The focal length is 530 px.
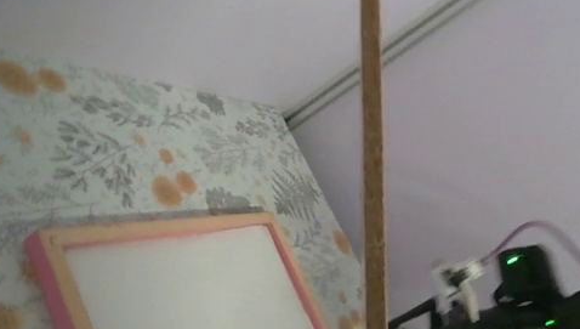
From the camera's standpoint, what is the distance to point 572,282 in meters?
0.772

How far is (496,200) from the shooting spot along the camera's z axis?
2.734 feet

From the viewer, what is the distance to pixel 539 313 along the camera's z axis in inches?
23.32

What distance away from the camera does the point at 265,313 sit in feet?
2.031

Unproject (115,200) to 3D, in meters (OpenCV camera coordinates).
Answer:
(-0.168, 0.036, 0.541)

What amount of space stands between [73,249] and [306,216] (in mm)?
425

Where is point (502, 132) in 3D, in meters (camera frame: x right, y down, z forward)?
(0.352, -0.053, 0.831)

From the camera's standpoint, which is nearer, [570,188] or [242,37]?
[242,37]

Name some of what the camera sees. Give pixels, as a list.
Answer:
- cardboard sheet [373,135]

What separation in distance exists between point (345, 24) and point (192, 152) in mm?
299

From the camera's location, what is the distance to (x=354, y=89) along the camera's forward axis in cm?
95.5

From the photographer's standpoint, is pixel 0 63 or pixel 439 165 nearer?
pixel 0 63

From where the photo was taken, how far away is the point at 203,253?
0.595 metres

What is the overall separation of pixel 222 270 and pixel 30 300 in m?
0.223

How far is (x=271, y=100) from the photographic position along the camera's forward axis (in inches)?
36.59

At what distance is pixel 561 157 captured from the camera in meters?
0.787

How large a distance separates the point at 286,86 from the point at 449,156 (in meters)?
0.301

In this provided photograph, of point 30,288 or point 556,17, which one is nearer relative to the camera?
point 30,288
